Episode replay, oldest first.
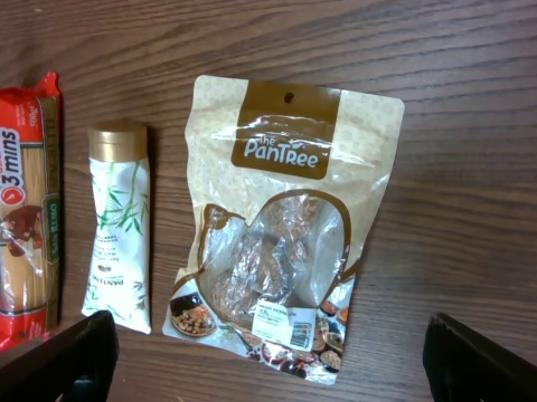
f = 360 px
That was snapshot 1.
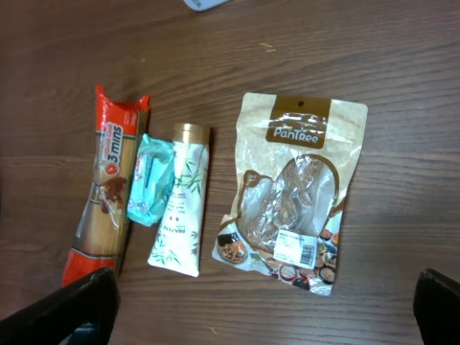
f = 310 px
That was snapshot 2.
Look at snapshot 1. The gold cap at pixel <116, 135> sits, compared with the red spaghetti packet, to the right in the photo.
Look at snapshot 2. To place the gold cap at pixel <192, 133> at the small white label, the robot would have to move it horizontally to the right in the image.
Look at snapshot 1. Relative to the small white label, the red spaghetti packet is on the left in the image.
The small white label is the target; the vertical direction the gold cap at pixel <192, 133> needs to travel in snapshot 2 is down.
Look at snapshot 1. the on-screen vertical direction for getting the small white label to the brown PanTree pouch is up
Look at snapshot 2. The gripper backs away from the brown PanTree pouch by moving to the left.
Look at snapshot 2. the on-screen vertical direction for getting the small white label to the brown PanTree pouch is up
